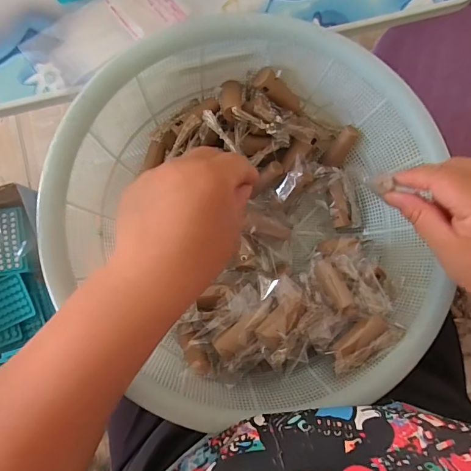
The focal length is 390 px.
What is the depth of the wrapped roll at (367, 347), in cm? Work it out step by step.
Edge pixels: (334, 371), (402, 328)
Actual size ≈ 6.7 cm
Apparent size = √((402 - 334)² + (371 - 328)²) = 80 px
Distance from the camera = focal length · actual size / apparent size = 390 · 6.7 / 80 = 32.7 cm
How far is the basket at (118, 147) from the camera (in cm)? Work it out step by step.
Edge pixels: (44, 280), (453, 282)
Actual size ≈ 36.9 cm
Apparent size = √((453 - 44)² + (282 - 280)²) = 409 px
Distance from the camera = focal length · actual size / apparent size = 390 · 36.9 / 409 = 35.2 cm
